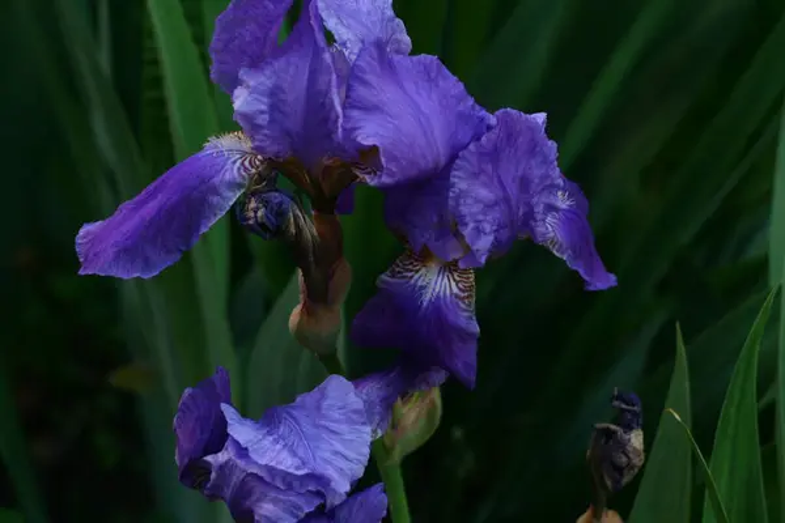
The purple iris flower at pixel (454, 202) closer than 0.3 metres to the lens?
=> no
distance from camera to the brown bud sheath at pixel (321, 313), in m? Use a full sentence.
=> From the viewpoint of this photo, the brown bud sheath at pixel (321, 313) is 0.422 metres away.
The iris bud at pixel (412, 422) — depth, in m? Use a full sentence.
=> The iris bud at pixel (412, 422) lies at roughly 0.443 metres from the camera.
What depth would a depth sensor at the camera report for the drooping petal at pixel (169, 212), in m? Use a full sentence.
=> The camera is separated from the drooping petal at pixel (169, 212) by 0.408 metres.
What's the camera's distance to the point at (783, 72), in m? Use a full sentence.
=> In this image, the depth of the point at (783, 72) is roughly 0.588 metres.
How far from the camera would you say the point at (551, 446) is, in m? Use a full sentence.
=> The distance from the camera to the point at (551, 446) is 0.617 metres.
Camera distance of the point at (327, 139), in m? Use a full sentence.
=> In camera coordinates, the point at (327, 139) has a depth of 0.412 metres.
